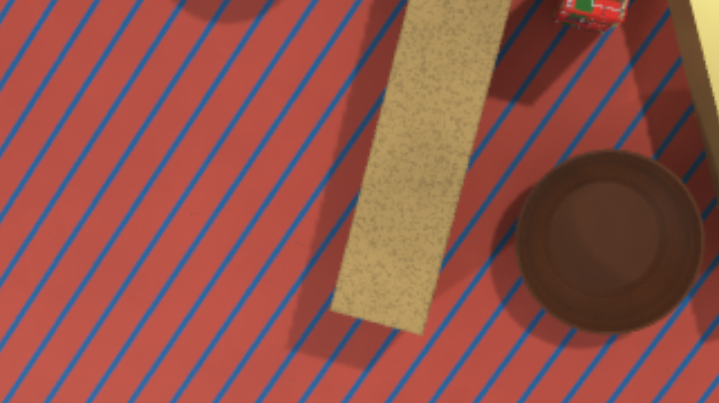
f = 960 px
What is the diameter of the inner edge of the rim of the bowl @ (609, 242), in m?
0.09 m
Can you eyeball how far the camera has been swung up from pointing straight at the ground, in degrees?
10 deg
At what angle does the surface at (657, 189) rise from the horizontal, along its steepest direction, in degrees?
50 deg
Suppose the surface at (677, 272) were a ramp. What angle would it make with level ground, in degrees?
53 deg
